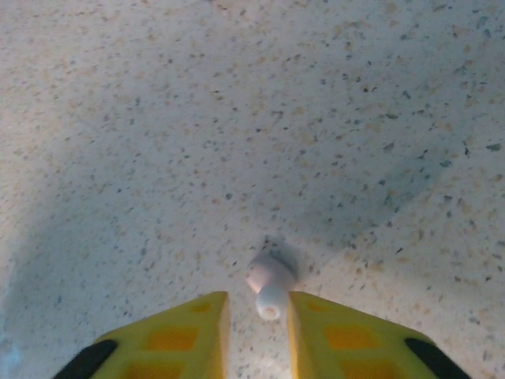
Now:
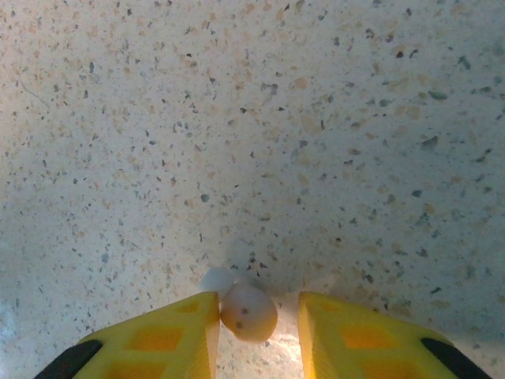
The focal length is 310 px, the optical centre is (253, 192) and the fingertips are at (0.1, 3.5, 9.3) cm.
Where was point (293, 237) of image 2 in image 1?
[297, 220]
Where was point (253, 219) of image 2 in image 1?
[267, 210]
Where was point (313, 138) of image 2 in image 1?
[309, 148]
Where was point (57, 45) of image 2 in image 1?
[109, 85]
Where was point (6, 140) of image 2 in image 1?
[58, 161]
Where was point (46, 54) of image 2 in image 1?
[100, 92]
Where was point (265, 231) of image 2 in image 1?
[275, 218]
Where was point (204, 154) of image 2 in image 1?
[228, 163]
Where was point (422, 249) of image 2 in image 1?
[388, 222]
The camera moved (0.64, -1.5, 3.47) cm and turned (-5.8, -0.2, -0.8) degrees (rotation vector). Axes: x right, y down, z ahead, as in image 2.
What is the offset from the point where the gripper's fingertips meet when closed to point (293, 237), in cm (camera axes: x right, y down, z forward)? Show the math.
Match in image 1: (297, 220)
Lens distortion: small
With the camera's turn undone = (297, 220) rotated by (5.8, 0.2, 0.8) degrees = (298, 189)
Shift in y = 189 - 237 = -48 px
Pixels from centre = 189 - 192 = -3 px
Depth = (focal length × move down - pixels from centre × move ahead) / shift = (310 × (-1.5) - (-3) × 3.47) / (-48) = (-465 - (-10.41)) / (-48) = -454.59 / (-48) = 9.5 cm
Right of the camera = (x - centre x) × depth / focal length = (293 - 253) × 9.5 / 310 = 1.2 cm
Down from the camera = (y - centre y) × depth / focal length = (237 - 192) × 9.5 / 310 = 1.4 cm
Offset = (right, down, depth) - fingertips = (1.2, 1.4, 9.5) - (0.1, 3.5, 9.3) = (1.1, -2.1, 0.2) cm
Would closing now pinch that exact spot? maybe
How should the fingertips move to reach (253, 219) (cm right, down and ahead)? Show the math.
Match in image 1: (267, 210)
Lens distortion: small
With the camera's turn undone = (267, 210) rotated by (5.8, 0.2, 0.8) degrees = (268, 179)
Shift in y = 179 - 219 = -40 px
Pixels from centre = 179 - 192 = -13 px
Depth = (focal length × move down - pixels from centre × move ahead) / shift = (310 × (-1.5) - (-13) × 3.47) / (-40) = (-465 - (-45.11)) / (-40) = -419.89 / (-40) = 10.5 cm
Right of the camera = (x - centre x) × depth / focal length = (253 - 253) × 10.5 / 310 = 0.0 cm
Down from the camera = (y - centre y) × depth / focal length = (219 - 192) × 10.5 / 310 = 0.9 cm
Offset = (right, down, depth) - fingertips = (0.0, 0.9, 10.5) - (0.1, 3.5, 9.3) = (-0.1, -2.6, 1.2) cm
Would closing now pinch that exact spot? no
